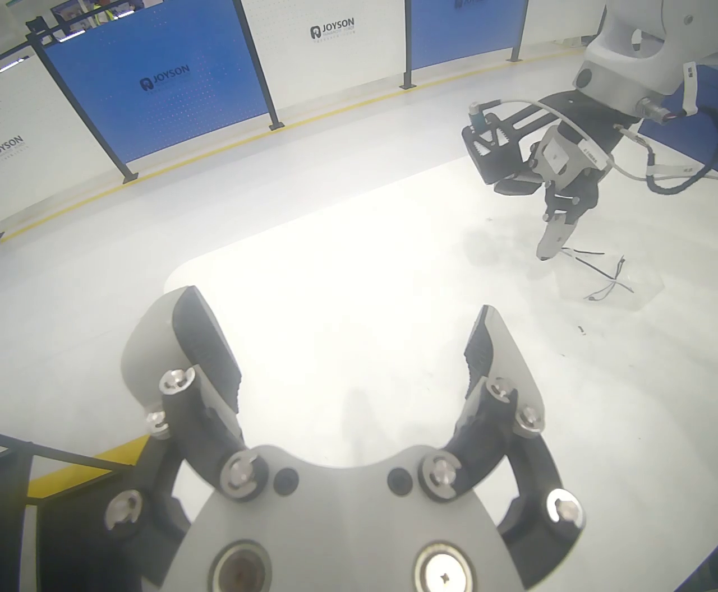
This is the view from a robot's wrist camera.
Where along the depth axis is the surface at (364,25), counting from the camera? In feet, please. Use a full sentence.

The range from the camera to the surface at (364,25) is 7.3 feet.

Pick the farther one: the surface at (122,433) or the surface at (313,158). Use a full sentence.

Between the surface at (122,433) and the surface at (313,158), the object deeper in the scene is the surface at (313,158).

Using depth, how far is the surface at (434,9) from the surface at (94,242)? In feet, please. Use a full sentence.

The surface at (434,9) and the surface at (94,242) are 11.5 feet apart.

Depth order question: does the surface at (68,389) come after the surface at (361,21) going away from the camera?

no

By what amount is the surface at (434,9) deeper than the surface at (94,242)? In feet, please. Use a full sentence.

The distance from the camera to the surface at (434,9) exceeds that to the surface at (94,242) by 1.3 feet.

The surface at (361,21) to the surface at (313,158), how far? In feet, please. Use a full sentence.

The real-world distance between the surface at (361,21) and the surface at (313,158) is approximately 4.5 feet.

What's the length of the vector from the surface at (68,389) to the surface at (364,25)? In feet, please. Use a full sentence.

In the real scene, the surface at (68,389) and the surface at (364,25) are separated by 11.0 feet, point to point.

